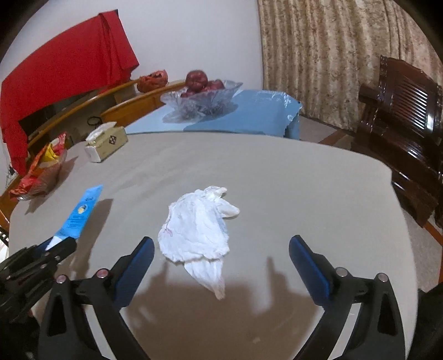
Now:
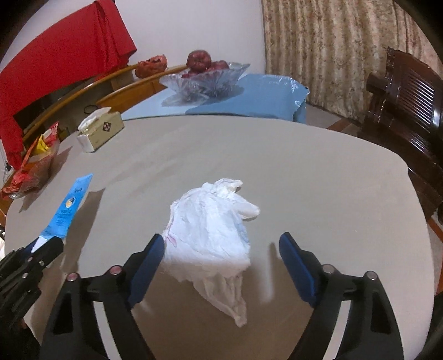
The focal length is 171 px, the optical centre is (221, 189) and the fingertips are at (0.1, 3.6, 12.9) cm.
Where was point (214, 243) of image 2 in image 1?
[201, 233]
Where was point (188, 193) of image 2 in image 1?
[183, 197]
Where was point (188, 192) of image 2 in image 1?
[183, 196]
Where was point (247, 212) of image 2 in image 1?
[229, 212]
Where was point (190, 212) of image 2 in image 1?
[184, 211]
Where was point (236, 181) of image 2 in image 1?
[221, 188]
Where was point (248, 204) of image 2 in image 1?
[230, 206]
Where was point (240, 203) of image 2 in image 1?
[224, 205]
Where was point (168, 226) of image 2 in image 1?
[166, 221]
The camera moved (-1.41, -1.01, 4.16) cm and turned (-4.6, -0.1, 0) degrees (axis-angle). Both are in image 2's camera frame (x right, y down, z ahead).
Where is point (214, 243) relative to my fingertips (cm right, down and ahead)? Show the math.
In image 1: (201, 233)
Lens distortion: small
With the camera's turn undone = (201, 233) rotated by (4.6, 0.1, 0) degrees = (202, 219)
Disparity in y = 219 − 243 = -24 px
Pixels from centre = 219 − 189 = 30 px
Depth = (focal length × move down − pixels from centre × move ahead) / disparity = (171 × (-1.01) − 30 × 4.16) / (-24) = (-172.71 − 124.8) / (-24) = -297.51 / (-24) = 12.4 cm
Right of the camera ≈ -0.5 cm
Down from the camera ≈ 4.1 cm
From the fingertips = (right, down, depth) − fingertips = (-0.5, 4.1, 12.4) − (0.1, 3.6, 12.9) = (-0.6, 0.5, -0.5) cm
Is that point where the fingertips would close? yes
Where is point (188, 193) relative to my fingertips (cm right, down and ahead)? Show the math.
In image 1: (183, 197)
Lens distortion: small
With the camera's turn undone = (183, 197) rotated by (4.6, 0.1, 0) degrees = (183, 183)
Disparity in y = 183 − 193 = -10 px
Pixels from centre = 183 − 189 = -6 px
Depth = (focal length × move down − pixels from centre × move ahead) / disparity = (171 × (-1.01) − (-6) × 4.16) / (-10) = (-172.71 − (-24.96)) / (-10) = -147.75 / (-10) = 14.8 cm
Right of the camera = (x − centre x) × depth / focal length = (188 − 221) × 14.8 / 171 = -2.9 cm
Down from the camera = (y − centre y) × depth / focal length = (193 − 189) × 14.8 / 171 = 0.3 cm
From the fingertips = (right, down, depth) − fingertips = (-2.9, 0.3, 14.8) − (0.1, 3.6, 12.9) = (-3.0, -3.3, 1.9) cm
Is that point where the fingertips would close? no
